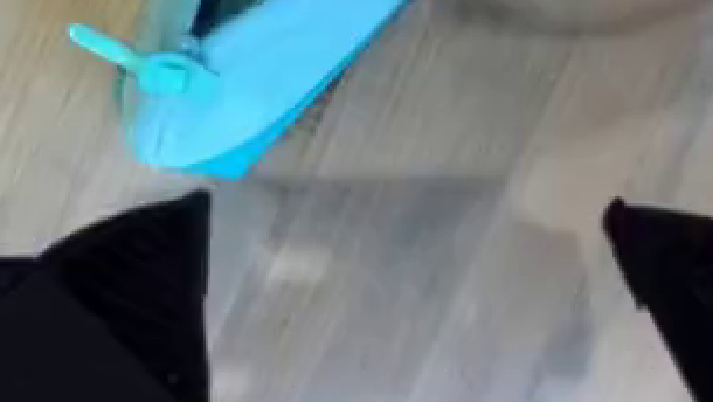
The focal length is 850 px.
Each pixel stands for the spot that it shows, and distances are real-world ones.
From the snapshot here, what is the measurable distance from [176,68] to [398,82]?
0.416 ft

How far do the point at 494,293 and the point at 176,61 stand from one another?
186mm

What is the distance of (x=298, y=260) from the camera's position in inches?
16.15

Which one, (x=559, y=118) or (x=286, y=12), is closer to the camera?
(x=286, y=12)

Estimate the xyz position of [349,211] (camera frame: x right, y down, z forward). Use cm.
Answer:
(-0.4, 0.5, 41.2)

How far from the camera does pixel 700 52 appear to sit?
42.2 cm

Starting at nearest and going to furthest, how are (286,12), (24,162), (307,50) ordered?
(286,12) < (307,50) < (24,162)

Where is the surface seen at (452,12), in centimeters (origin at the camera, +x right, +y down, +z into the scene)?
(4.5, -9.0, 41.9)

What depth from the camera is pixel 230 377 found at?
40.6 centimetres

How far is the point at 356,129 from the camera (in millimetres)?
414

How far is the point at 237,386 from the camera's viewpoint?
0.405 metres

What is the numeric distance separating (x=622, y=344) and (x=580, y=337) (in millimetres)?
18

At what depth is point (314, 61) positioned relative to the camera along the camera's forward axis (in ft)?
1.235

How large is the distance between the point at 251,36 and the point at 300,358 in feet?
0.518

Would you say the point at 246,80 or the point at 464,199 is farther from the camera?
the point at 464,199

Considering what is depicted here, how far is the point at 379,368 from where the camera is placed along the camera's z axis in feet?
1.341

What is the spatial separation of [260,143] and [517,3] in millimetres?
140

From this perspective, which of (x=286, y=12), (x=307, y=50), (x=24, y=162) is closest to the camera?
(x=286, y=12)

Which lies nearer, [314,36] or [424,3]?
[314,36]

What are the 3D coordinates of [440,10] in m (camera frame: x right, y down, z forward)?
(0.039, -0.091, 0.419)

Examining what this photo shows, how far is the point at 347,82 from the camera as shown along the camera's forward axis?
41.6 centimetres

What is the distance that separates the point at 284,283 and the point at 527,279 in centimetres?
11.2

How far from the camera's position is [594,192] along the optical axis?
0.417 m
